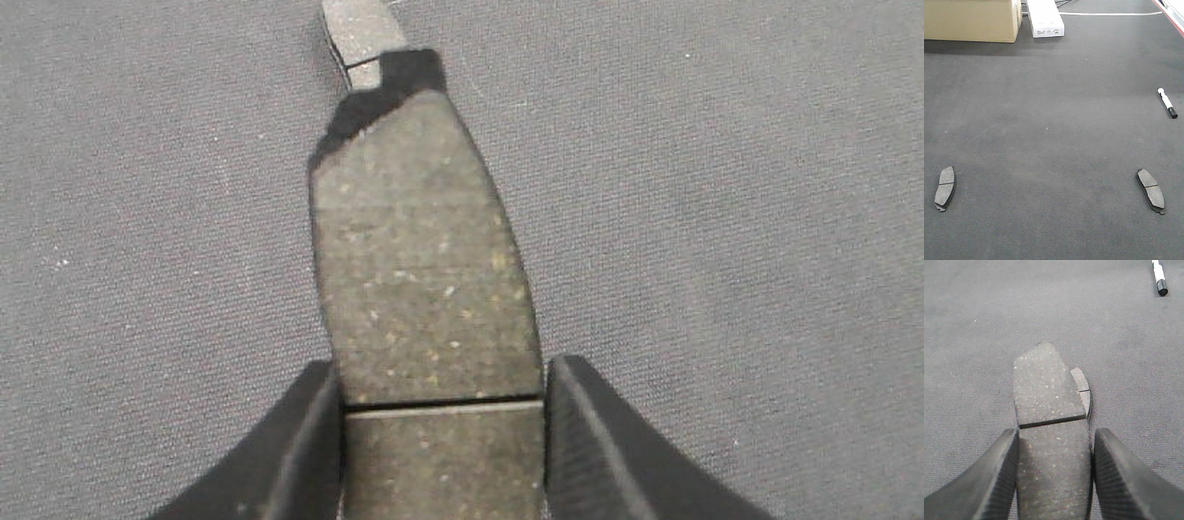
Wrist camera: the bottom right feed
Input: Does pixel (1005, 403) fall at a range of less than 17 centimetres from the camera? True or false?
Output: False.
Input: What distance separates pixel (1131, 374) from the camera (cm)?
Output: 39.7 centimetres.
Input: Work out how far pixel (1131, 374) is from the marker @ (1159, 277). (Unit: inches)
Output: 10.4 inches.
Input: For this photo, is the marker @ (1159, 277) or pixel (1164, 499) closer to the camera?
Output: Pixel (1164, 499).
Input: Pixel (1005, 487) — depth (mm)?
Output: 90 millimetres.
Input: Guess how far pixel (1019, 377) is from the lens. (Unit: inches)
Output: 5.5 inches.
